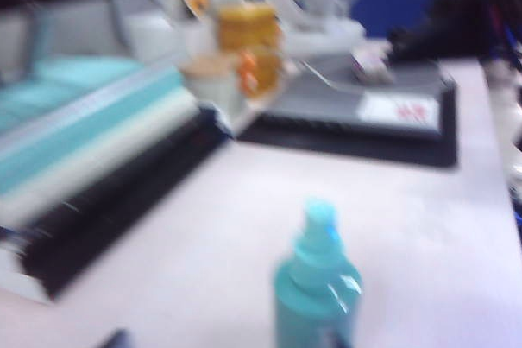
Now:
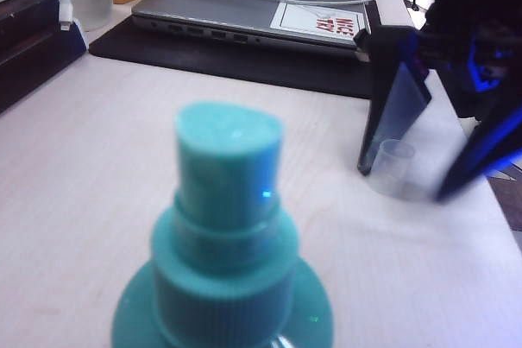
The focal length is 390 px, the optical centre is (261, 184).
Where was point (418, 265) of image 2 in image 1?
[447, 283]
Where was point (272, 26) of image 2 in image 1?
[360, 117]
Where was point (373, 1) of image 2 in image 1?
[452, 86]
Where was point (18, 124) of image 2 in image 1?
[199, 189]
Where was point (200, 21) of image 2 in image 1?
[307, 117]
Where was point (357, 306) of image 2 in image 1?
[400, 302]
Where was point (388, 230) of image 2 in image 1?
[430, 261]
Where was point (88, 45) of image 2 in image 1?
[235, 137]
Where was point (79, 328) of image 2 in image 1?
[242, 296]
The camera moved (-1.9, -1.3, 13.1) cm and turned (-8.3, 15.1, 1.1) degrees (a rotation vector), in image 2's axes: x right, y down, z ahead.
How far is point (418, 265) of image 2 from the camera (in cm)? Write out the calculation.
Match in image 1: (447, 283)
Lens distortion: small
Corrected for the turn = (447, 283) rotated by (8.3, -15.1, -1.1) degrees = (331, 217)
Shift in x = 331 − 418 = -87 px
Pixels from centre = 331 − 261 = 70 px
Depth = (focal length × move right − pixels from centre × move ahead) / shift = (390 × (-1.9) − 70 × 13.1) / (-87) = (-741 − 917) / (-87) = -1658 / (-87) = 19.1 cm
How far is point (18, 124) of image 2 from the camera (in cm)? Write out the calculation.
Match in image 1: (199, 189)
Lens distortion: small
Corrected for the turn = (199, 189) rotated by (8.3, -15.1, -1.1) degrees = (85, 132)
Shift in x = 85 − 18 = 67 px
Pixels from centre = 85 − 261 = -176 px
Depth = (focal length × move right − pixels from centre × move ahead) / shift = (390 × (-1.9) − (-176) × 13.1) / 67 = (-741 − (-2305.6)) / 67 = 1564.6 / 67 = 23.4 cm
